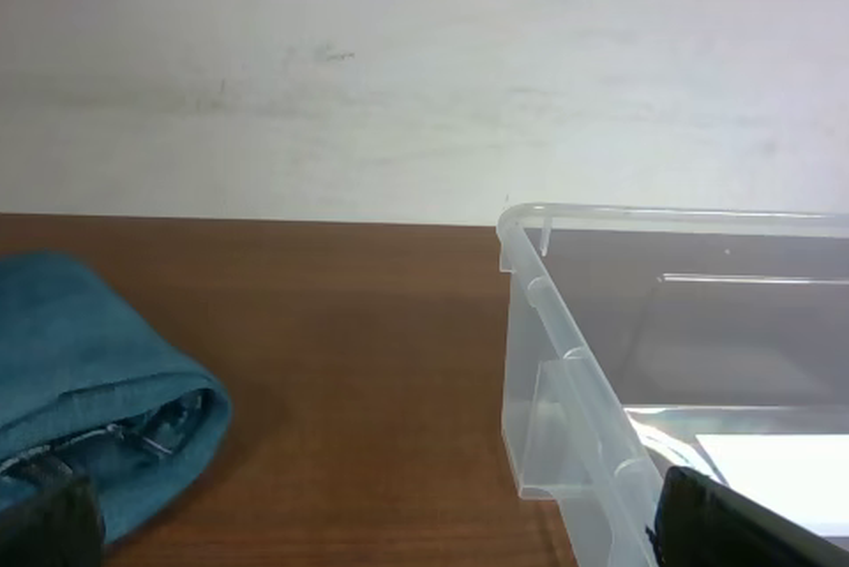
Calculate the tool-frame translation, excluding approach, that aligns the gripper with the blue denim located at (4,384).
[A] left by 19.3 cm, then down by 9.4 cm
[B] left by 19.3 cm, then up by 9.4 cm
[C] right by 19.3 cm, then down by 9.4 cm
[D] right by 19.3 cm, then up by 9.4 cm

A

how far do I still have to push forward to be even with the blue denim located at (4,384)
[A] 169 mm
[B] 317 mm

A

